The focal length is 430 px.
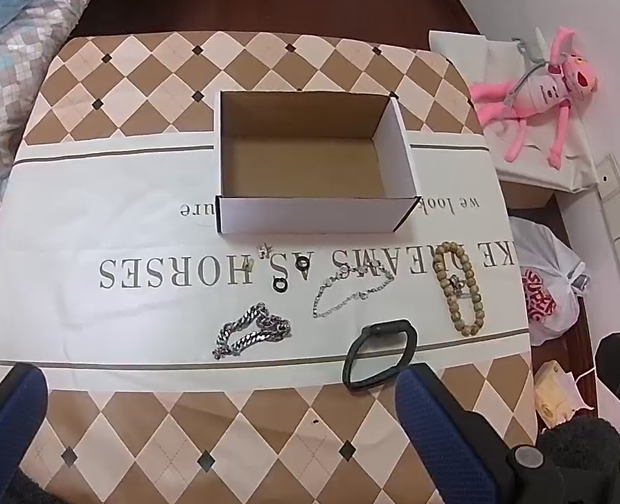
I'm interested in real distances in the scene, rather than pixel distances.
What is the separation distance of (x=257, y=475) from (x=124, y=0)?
4.679 feet

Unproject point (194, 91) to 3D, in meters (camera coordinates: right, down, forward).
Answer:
(-0.130, -0.190, 0.461)

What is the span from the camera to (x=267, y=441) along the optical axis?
1.095 feet

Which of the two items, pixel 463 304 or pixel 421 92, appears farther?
pixel 421 92

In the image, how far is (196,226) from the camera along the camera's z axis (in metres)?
0.397

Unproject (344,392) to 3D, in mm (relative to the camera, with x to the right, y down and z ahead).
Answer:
(34, 122, 362)

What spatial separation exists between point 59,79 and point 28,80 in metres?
0.067

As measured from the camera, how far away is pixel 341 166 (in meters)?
0.450

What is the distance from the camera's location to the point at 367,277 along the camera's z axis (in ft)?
1.336

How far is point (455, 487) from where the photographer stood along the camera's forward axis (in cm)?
8.2

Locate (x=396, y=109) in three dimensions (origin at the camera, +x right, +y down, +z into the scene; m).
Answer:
(0.091, -0.139, 0.404)

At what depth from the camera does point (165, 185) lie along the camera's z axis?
40.7cm

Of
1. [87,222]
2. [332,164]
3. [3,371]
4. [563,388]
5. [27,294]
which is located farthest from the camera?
[563,388]

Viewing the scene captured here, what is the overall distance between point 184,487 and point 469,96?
574 mm

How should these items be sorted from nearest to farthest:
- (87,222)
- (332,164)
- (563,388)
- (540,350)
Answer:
(87,222) → (332,164) → (563,388) → (540,350)

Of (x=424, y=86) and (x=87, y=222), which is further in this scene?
(x=424, y=86)

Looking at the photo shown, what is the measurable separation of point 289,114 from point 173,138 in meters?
0.129

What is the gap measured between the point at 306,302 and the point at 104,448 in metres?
0.222

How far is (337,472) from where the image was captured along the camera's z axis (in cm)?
33.4

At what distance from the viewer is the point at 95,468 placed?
0.294 meters

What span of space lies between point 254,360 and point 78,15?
24.85 inches

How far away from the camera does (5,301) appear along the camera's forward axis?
32.9 cm

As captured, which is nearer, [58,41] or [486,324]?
[486,324]
